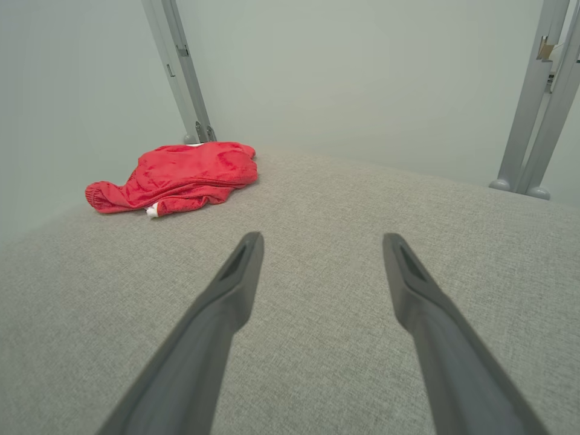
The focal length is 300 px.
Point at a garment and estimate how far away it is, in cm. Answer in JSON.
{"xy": [176, 176], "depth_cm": 40.1}
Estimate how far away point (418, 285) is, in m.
0.083
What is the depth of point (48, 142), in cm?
73.6
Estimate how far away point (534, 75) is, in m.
0.497
